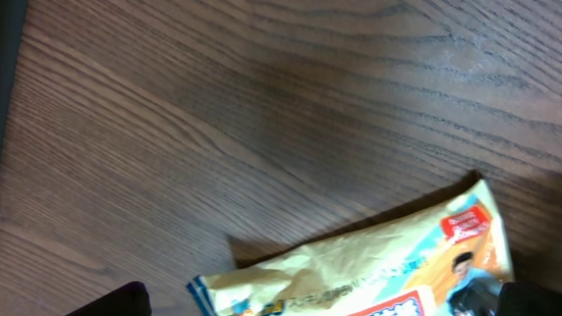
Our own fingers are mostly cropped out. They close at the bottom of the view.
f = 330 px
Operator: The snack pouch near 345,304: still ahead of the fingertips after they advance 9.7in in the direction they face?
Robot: No
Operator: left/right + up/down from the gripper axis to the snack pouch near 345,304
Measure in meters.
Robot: It's 0.022m to the right and 0.105m down in the gripper's frame.
